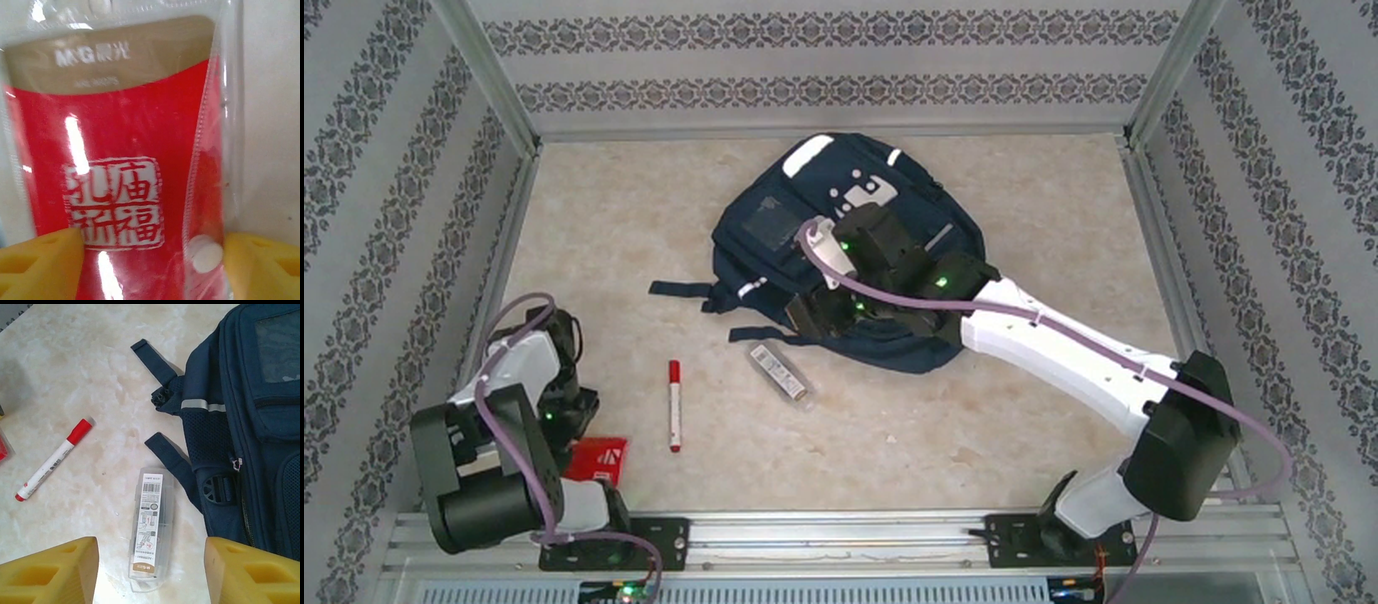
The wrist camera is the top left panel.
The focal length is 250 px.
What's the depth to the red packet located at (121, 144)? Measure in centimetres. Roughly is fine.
About 8 centimetres.
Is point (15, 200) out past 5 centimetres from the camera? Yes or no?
Yes.
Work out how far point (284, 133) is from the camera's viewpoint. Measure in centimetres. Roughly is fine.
About 8 centimetres.
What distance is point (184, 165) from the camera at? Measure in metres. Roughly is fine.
About 0.08 metres.
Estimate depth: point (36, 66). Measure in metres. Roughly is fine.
About 0.08 metres.
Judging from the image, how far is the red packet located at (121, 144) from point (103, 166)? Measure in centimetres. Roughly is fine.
About 1 centimetre.
